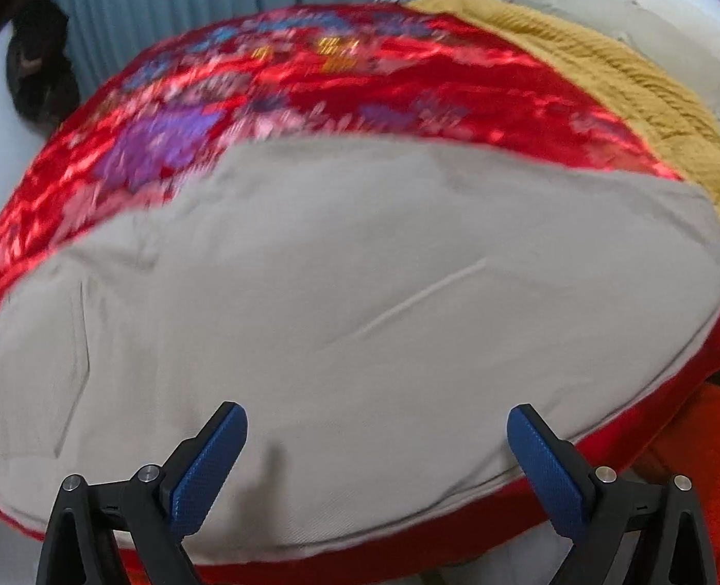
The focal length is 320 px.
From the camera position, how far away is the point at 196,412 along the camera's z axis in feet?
0.421

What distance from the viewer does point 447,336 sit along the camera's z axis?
0.157 meters

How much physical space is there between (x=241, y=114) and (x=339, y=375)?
1.061 ft

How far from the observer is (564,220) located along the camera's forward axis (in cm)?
20.5

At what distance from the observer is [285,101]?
32.0cm

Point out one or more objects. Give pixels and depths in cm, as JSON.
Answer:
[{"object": "red flowered satin cover", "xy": [287, 88], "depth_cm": 34.1}]

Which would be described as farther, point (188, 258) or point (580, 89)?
point (580, 89)

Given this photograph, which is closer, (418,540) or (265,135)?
(418,540)

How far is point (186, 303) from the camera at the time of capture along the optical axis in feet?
0.535

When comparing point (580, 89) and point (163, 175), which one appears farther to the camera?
point (580, 89)

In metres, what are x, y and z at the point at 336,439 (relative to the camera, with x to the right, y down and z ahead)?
(-0.011, 0.063, 0.125)

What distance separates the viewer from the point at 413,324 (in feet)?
0.525

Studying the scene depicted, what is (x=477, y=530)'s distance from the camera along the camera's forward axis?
0.109 meters

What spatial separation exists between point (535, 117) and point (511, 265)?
0.993 ft

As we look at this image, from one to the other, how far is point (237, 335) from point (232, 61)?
0.520m

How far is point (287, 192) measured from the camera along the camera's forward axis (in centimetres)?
21.0

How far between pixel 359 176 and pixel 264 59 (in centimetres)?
39.2

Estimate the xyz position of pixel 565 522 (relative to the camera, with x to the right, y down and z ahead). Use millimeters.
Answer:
(52, 58, 52)
